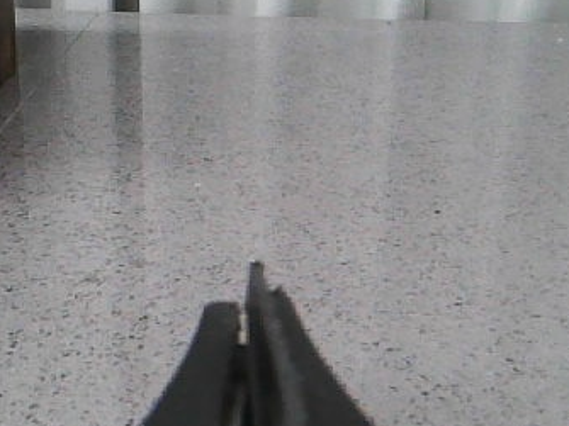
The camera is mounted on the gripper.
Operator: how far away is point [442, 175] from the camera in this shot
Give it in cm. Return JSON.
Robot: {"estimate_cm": 44.5}
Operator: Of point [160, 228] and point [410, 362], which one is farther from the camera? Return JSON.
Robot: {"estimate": "point [160, 228]"}
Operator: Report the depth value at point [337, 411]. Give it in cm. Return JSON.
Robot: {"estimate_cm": 8.5}
